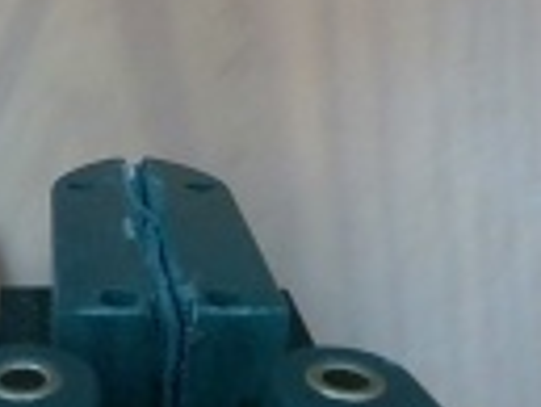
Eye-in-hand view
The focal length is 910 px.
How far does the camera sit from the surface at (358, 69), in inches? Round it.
5 in
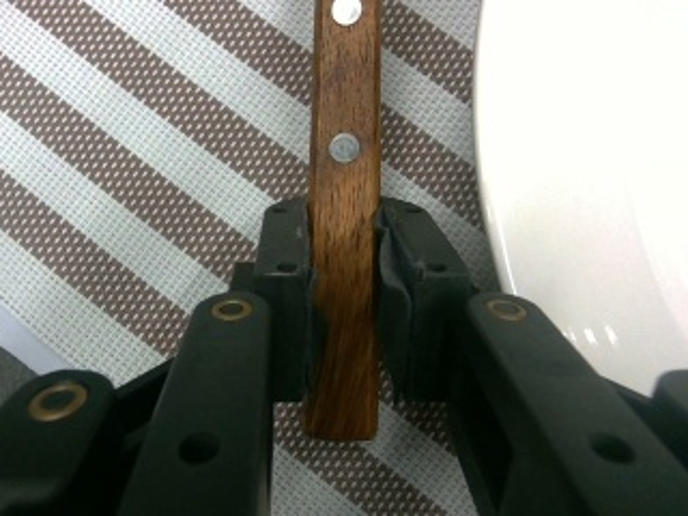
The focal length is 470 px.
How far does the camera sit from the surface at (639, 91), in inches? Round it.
4 in
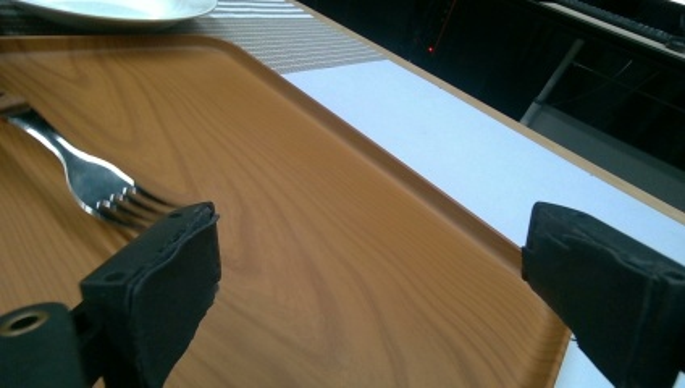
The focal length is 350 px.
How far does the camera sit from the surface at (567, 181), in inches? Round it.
14 in
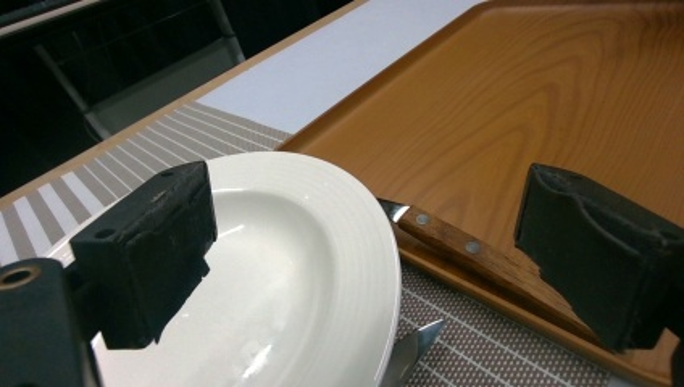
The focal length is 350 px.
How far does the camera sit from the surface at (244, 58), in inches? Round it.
76 in
